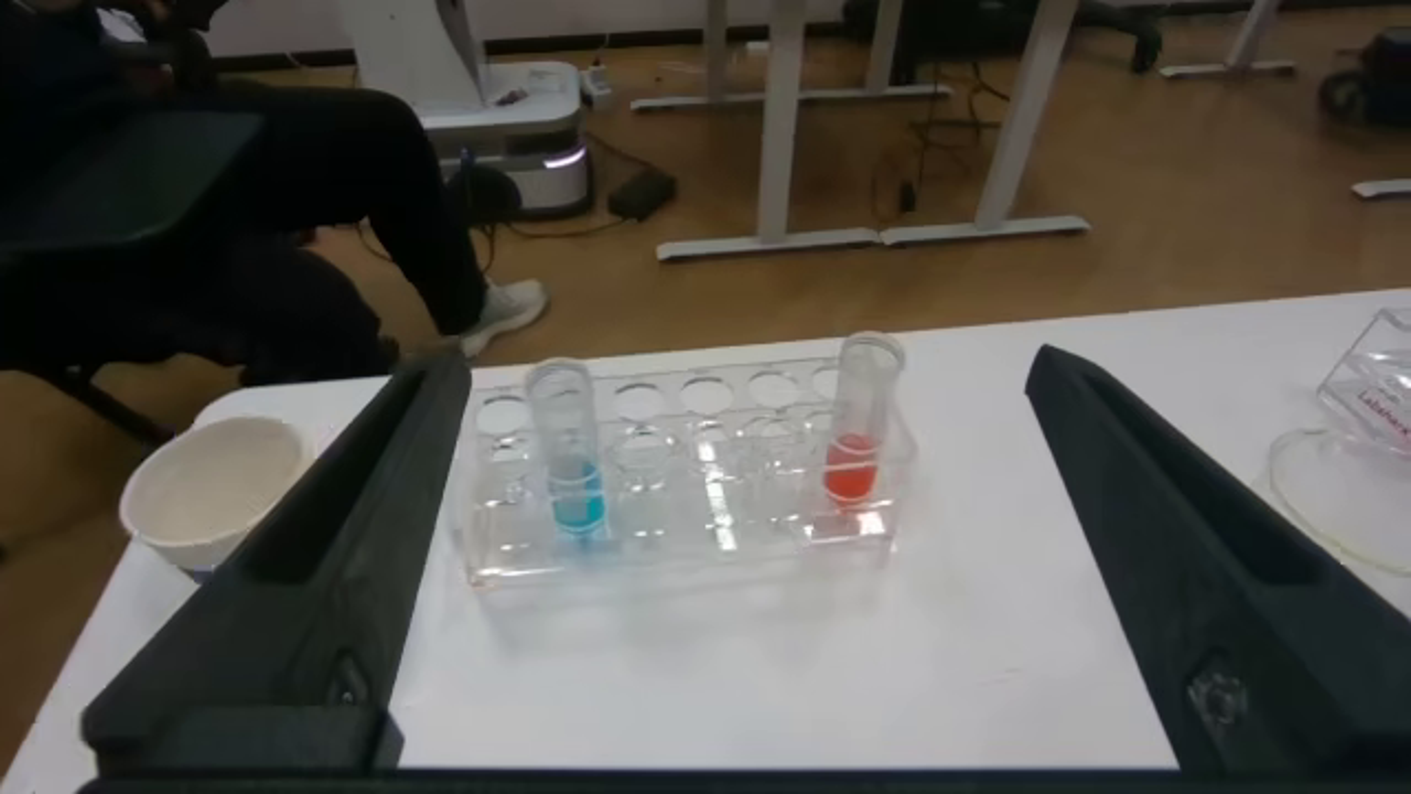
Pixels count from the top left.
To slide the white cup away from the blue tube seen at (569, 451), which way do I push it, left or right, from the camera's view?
Left.
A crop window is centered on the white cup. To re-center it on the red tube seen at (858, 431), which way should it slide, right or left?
Right.
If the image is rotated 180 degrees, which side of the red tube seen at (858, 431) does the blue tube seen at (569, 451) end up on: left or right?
Right.
